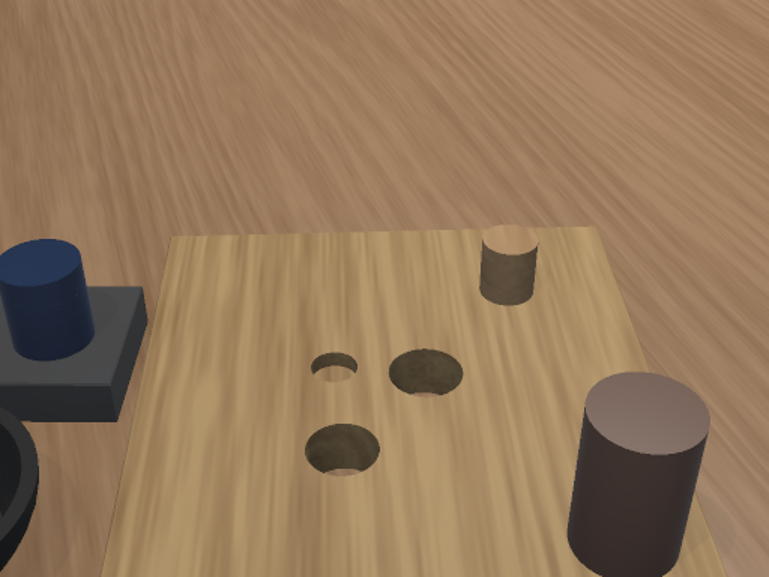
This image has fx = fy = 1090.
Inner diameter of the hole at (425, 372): 2.0 centimeters
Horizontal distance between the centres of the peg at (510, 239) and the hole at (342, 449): 8.1 centimeters
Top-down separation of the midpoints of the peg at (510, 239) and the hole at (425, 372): 4.5 centimeters
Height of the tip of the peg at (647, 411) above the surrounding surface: 3.8 centimeters
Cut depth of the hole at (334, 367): 0.5 centimeters
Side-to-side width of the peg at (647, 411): 2.5 centimeters
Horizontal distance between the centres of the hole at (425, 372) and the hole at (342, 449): 3.6 centimeters
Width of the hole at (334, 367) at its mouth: 1.3 centimeters
